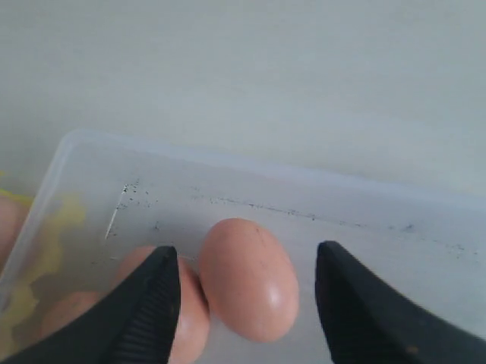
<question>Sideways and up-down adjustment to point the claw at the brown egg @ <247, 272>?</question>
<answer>right by 0.1 cm, down by 2.7 cm</answer>
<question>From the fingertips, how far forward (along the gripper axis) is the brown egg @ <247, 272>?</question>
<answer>approximately 3.6 cm</answer>
